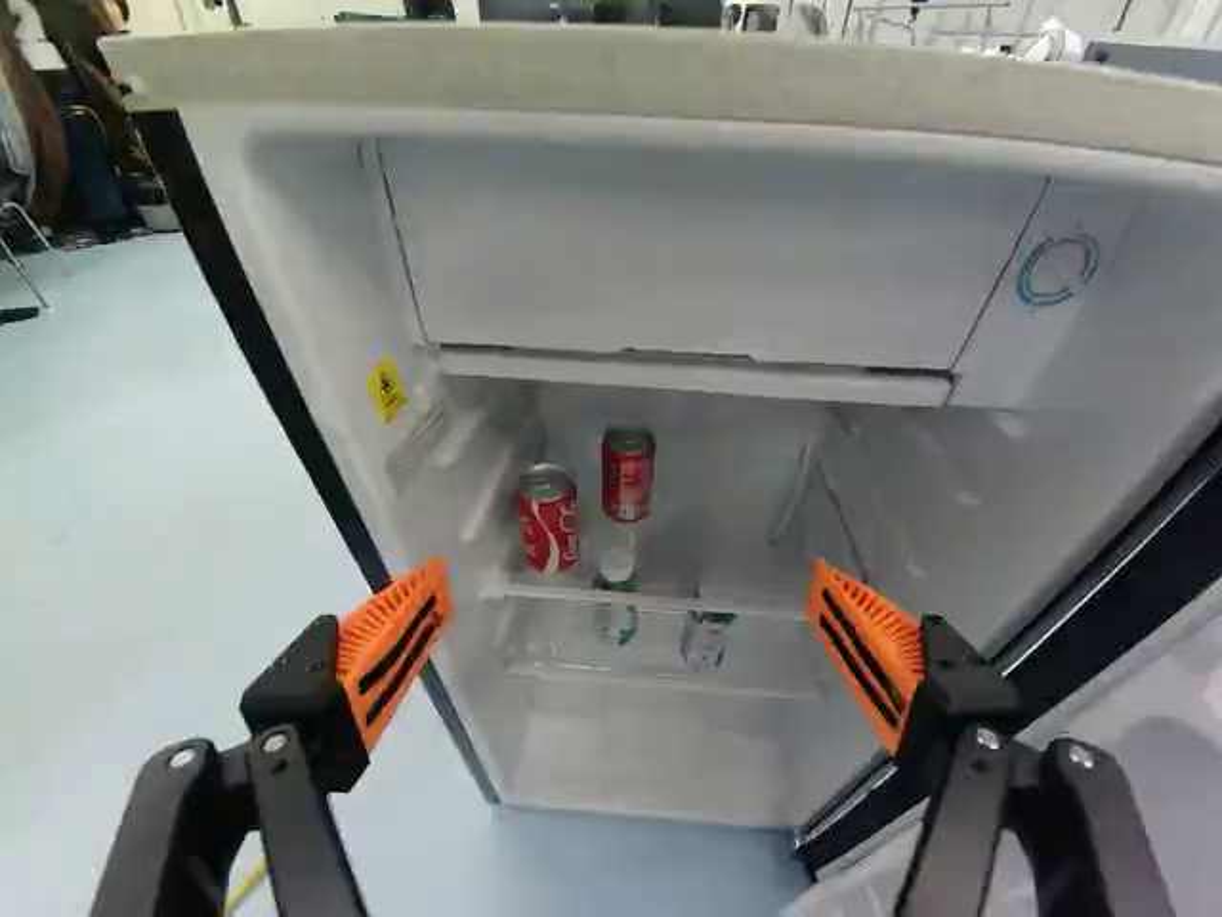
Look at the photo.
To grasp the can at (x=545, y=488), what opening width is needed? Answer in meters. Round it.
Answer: Something like 0.05 m.
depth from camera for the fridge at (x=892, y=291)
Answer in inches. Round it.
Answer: About 10 in from the camera.
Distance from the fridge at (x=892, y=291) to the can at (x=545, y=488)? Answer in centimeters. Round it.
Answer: Just about 31 cm.
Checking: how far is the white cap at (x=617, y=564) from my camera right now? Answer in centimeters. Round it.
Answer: The depth is 53 cm.
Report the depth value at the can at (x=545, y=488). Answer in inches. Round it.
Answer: Estimated at 17 in.
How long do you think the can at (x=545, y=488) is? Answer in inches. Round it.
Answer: About 4 in.
